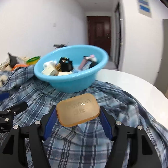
Q1. Could you check which is nearer to the camera, the blue-and-white plaid cloth located at (77, 145) or the white round table located at (135, 84)?
A. the white round table B. the blue-and-white plaid cloth
A1. B.

Q2. Can you tell how far the light-blue round plastic basin located at (51, 77) is from the camera?
A. 20.5 centimetres B. 12.1 centimetres C. 34.5 centimetres D. 7.2 centimetres
A2. A.

Q3. Give me the depth of the flat tan rounded-rectangle soap bar located at (78, 109).
A. 10.5 centimetres B. 5.6 centimetres
A3. A.

Q4. What's the straight distance from the flat tan rounded-rectangle soap bar located at (78, 109) over to the light-blue round plastic basin located at (51, 77)?
A. 56.3 centimetres B. 27.9 centimetres C. 13.9 centimetres D. 6.9 centimetres
A4. C.

Q5. Using depth, how far is the white round table located at (135, 84) from the blue-and-white plaid cloth located at (77, 145)?
A. 59.6 centimetres B. 87.4 centimetres C. 40.6 centimetres
A5. C.

